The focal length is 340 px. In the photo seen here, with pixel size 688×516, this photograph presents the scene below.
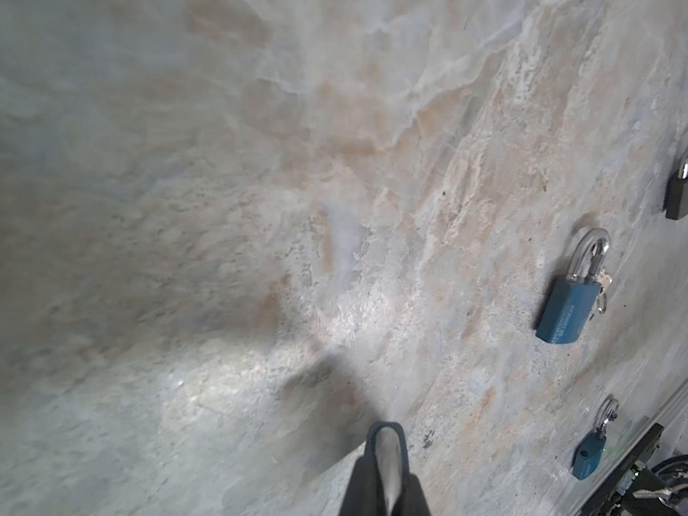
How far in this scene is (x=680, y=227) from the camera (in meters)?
0.259

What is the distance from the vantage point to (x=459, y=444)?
19.2 centimetres

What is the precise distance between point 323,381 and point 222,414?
0.034 metres

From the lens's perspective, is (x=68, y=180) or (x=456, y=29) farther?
(x=456, y=29)

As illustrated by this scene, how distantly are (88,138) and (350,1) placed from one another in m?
0.066

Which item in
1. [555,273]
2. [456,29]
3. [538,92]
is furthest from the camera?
[555,273]

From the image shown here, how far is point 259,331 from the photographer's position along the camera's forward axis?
106 mm

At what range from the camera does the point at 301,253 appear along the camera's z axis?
0.343 ft

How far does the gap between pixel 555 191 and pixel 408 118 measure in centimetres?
9.5

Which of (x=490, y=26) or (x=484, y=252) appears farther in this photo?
(x=484, y=252)

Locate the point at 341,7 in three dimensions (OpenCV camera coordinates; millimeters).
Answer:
(0, -57, 88)

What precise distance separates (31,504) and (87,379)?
35 millimetres

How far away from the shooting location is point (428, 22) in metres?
0.100

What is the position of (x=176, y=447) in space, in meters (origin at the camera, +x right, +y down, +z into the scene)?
(-0.049, 0.053, 0.105)

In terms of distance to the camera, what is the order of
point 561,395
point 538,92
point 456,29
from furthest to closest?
point 561,395, point 538,92, point 456,29

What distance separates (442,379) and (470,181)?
0.292 feet

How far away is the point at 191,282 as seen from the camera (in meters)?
0.092

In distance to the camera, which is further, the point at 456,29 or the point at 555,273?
the point at 555,273

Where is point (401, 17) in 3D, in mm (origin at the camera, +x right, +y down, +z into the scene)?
(16, -61, 96)

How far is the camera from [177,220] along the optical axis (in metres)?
0.086

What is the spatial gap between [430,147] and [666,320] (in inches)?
15.19

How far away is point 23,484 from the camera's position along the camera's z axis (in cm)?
8.8

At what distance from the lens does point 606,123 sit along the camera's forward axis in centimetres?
16.0
